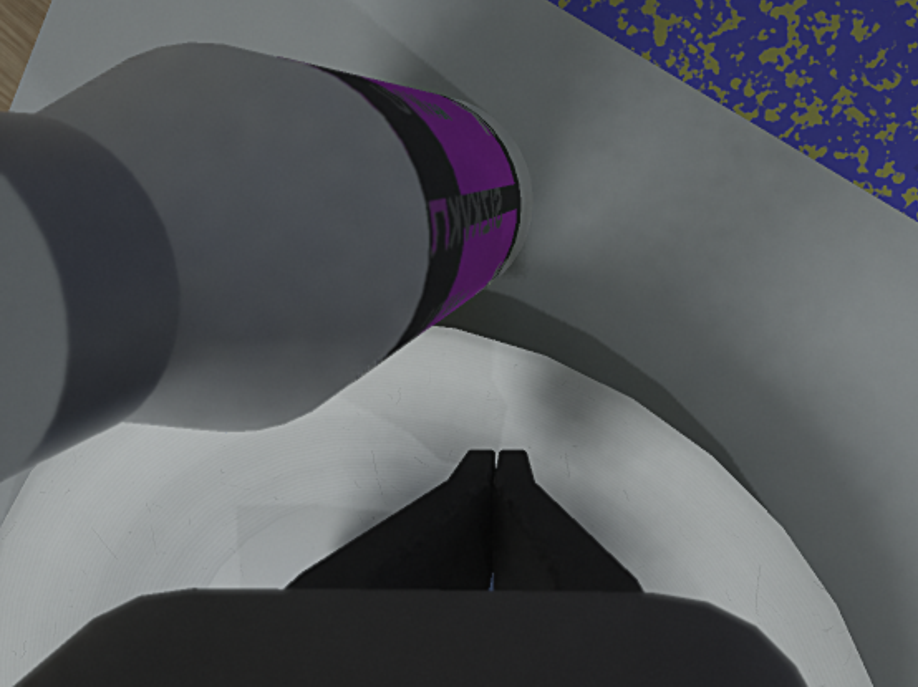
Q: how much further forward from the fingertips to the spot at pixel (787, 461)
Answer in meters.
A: 0.023 meters
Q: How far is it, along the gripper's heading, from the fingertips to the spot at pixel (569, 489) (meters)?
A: 0.021 meters
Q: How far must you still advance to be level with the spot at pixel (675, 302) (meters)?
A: 0.023 meters
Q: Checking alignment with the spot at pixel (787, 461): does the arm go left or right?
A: Right
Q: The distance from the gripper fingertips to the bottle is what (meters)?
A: 0.103 meters
